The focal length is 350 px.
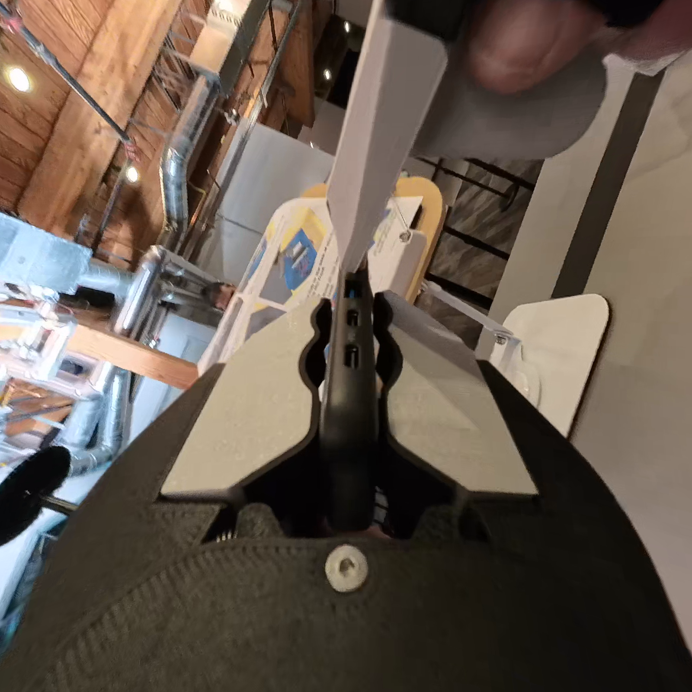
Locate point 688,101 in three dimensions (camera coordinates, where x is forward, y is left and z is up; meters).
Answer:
(0.276, -0.287, 0.205)

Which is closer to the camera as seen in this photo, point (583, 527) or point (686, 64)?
point (583, 527)

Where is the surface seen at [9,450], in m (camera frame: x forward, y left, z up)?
(2.927, 2.731, -0.839)

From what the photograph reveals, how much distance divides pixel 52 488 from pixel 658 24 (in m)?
2.144

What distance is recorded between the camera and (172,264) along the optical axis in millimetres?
3039

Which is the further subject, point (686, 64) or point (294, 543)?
point (686, 64)

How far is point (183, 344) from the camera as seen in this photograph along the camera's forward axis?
391.0 cm

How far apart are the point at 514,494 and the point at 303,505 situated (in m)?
0.042

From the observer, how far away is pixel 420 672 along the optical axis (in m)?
0.042

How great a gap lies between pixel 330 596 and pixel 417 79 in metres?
0.090

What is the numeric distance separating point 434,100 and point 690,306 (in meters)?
0.249

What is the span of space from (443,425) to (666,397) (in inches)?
8.95

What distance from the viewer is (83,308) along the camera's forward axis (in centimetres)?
312.6

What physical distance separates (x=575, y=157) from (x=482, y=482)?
520 mm

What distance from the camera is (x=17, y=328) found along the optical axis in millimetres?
2317

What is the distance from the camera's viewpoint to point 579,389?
28.2cm

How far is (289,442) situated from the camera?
7.2 centimetres

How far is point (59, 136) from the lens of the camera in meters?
2.536

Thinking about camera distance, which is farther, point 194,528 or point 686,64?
point 686,64

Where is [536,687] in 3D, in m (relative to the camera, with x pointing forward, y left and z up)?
(0.041, -0.021, -0.038)

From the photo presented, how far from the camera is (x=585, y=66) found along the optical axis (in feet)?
0.242
